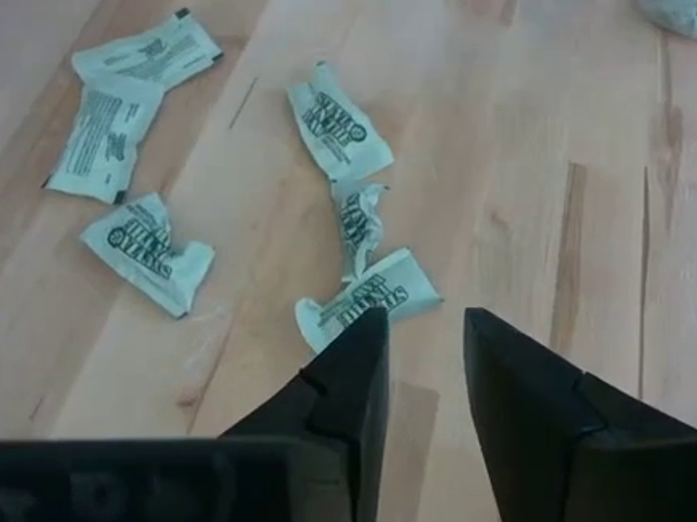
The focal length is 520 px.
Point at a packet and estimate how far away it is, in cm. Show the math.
Location: (125, 239)
Edge pixels: (114, 212), (195, 292)
Size in pixels = sqrt((195 - 114)^2 + (292 - 212)^2) = 114 px
Physical size ≈ 4.6 cm
Depth = focal length * physical size / size in pixels = 520 * 4.6 / 114 = 21.0 cm
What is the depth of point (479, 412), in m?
0.094
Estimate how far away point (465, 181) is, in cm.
25.5
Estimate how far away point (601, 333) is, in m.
0.236
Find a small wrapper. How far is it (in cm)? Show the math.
Location: (350, 151)
Edge pixels: (307, 146), (360, 110)
Size in pixels = sqrt((360 - 307)^2 + (146 - 110)^2) = 64 px
Physical size ≈ 3.1 cm
Depth = focal length * physical size / size in pixels = 520 * 3.1 / 64 = 25.2 cm
